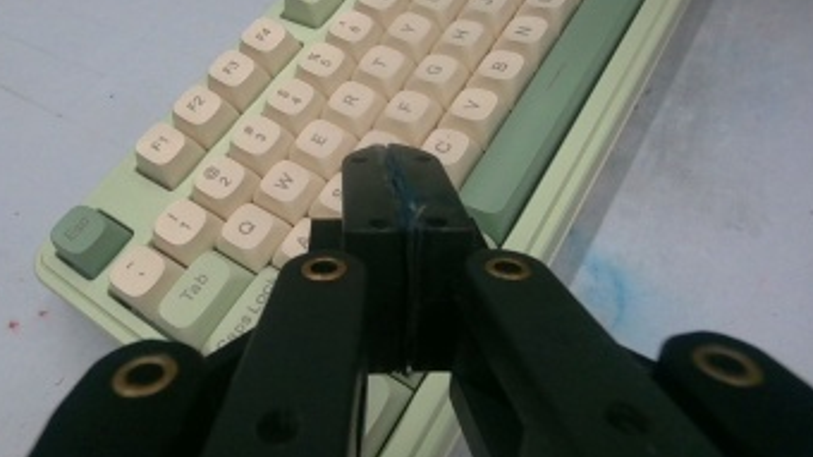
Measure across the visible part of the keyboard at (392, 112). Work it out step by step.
True span ≈ 20.9 cm
Endpoints: (86, 197), (665, 38)
Apparent span = sqrt((665 - 86)^2 + (197 - 38)^2) = 600 px
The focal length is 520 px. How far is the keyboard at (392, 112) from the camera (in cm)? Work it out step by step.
Depth = focal length * true span / apparent span = 520 * 20.9 / 600 = 18.1 cm
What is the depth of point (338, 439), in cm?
4.9
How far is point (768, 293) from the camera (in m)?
0.145
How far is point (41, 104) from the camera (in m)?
0.266
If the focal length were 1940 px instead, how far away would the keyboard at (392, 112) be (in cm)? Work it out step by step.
Depth = focal length * true span / apparent span = 1940 * 20.9 / 600 = 67.6 cm
